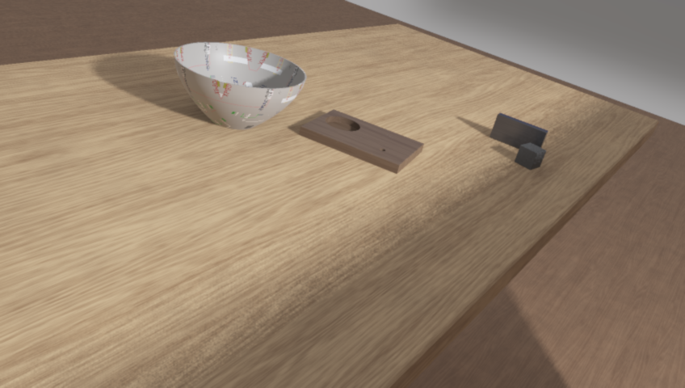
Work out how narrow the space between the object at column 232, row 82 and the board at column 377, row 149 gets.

1.1 in.

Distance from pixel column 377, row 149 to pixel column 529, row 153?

8.3 in.

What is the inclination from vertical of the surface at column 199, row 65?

29°.

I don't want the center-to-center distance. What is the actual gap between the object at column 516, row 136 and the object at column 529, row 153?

1.2 in.

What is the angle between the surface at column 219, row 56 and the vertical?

22°.

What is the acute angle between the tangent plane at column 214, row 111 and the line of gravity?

40°.

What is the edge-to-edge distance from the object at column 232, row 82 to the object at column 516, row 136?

11.4 in.

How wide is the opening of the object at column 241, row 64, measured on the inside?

5.6 in.

